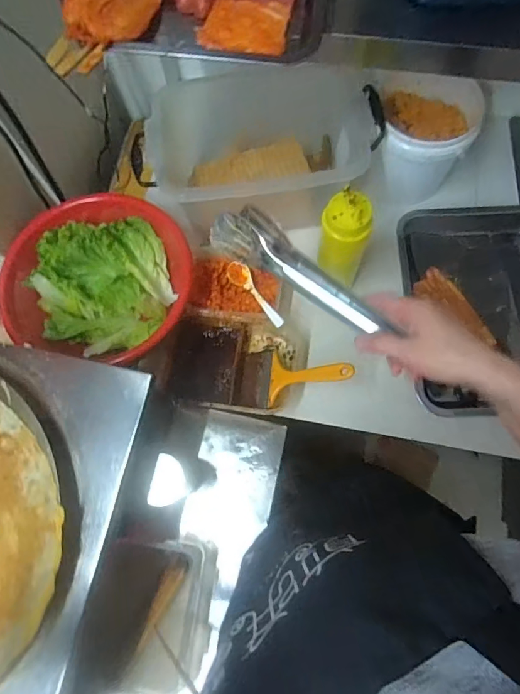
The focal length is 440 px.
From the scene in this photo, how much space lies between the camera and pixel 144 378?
1.717 feet

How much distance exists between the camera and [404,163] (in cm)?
70.7

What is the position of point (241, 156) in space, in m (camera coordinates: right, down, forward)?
(-0.033, -0.338, 0.777)

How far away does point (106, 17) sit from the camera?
0.45 m

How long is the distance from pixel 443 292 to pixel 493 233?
0.14m

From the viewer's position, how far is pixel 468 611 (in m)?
0.21

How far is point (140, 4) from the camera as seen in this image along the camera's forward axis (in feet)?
1.54

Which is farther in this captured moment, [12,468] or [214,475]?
[214,475]

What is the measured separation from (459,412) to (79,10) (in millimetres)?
664

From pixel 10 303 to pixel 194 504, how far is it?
1.354 feet

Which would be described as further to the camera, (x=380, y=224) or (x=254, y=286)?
(x=380, y=224)

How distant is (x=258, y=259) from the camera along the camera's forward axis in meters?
0.45

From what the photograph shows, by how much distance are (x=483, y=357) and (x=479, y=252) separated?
1.517ft

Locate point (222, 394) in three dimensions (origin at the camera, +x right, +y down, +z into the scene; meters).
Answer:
(-0.059, 0.075, 0.694)

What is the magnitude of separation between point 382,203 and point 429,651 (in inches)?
28.01

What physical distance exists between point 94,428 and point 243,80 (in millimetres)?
663

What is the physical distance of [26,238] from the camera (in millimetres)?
685

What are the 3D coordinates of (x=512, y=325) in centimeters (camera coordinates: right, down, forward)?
(41.7, -3.7, 72.2)

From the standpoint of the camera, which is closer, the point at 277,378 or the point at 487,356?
the point at 487,356

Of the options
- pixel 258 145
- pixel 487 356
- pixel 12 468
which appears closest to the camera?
pixel 487 356

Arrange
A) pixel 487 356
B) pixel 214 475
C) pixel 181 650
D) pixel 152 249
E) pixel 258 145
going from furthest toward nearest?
pixel 258 145 → pixel 152 249 → pixel 214 475 → pixel 181 650 → pixel 487 356

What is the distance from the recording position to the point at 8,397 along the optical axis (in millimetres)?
495

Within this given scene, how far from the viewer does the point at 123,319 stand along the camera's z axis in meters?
0.73
